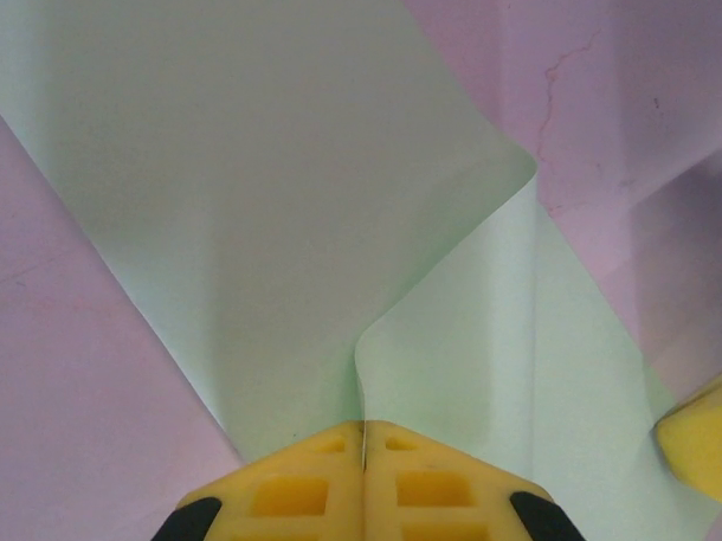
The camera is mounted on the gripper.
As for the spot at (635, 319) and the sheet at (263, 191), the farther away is the spot at (635, 319).
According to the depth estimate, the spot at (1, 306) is 8.3 cm from the camera.
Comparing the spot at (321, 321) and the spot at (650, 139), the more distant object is the spot at (650, 139).
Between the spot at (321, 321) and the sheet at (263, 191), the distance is 3.2 cm.
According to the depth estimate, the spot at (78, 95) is 9.5 cm from the camera.
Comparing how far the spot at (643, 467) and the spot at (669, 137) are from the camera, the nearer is the spot at (643, 467).
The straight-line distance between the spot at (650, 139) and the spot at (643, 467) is 10.0 cm.
